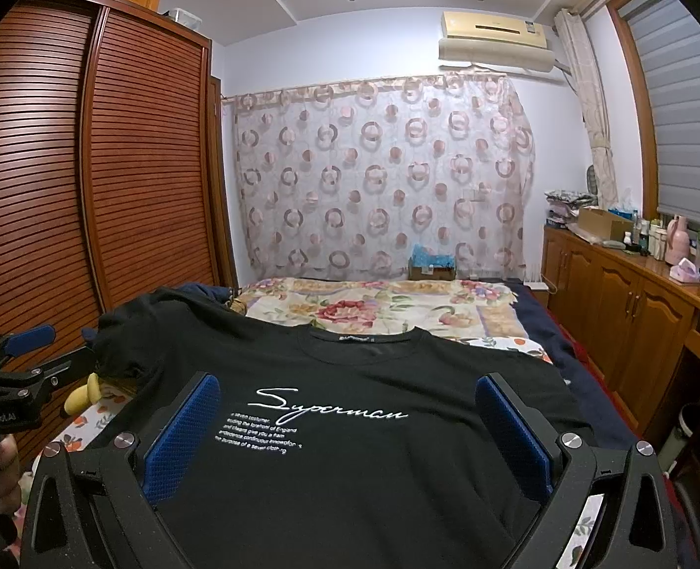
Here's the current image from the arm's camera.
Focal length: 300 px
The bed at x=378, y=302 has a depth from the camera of 4 feet.
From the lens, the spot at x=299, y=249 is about 7 feet away.
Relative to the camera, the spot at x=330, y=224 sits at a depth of 7 feet.
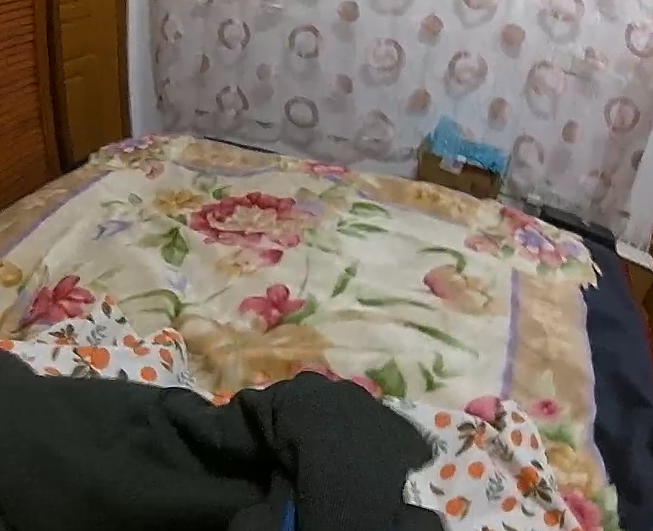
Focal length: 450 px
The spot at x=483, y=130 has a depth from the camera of 5 feet.
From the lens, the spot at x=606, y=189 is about 5 feet away.
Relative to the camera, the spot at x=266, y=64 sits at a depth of 6 feet.
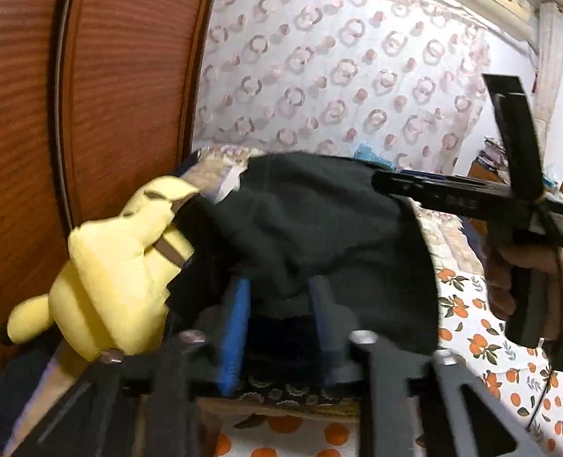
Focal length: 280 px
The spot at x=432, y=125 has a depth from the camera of 6 feet.
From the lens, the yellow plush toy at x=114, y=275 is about 1 foot away.
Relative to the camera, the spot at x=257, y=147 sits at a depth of 7 feet.
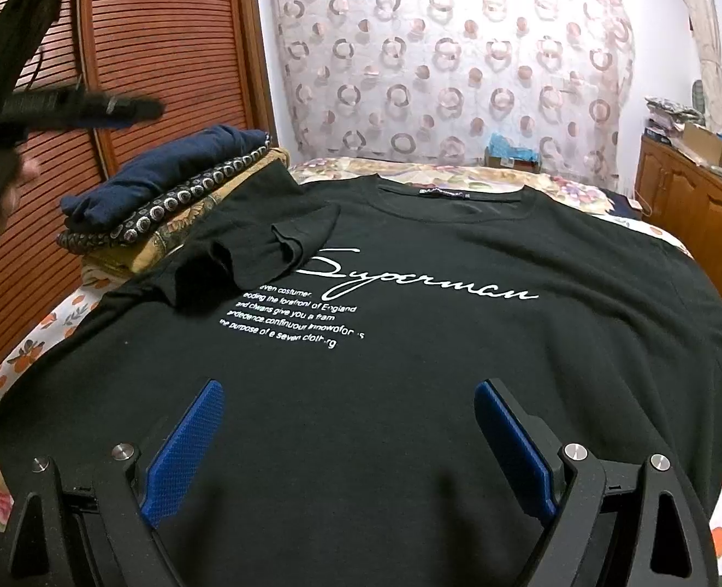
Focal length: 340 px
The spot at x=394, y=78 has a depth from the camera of 5 feet.
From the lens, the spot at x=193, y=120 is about 3 feet away.
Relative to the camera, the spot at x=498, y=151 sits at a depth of 5 feet.
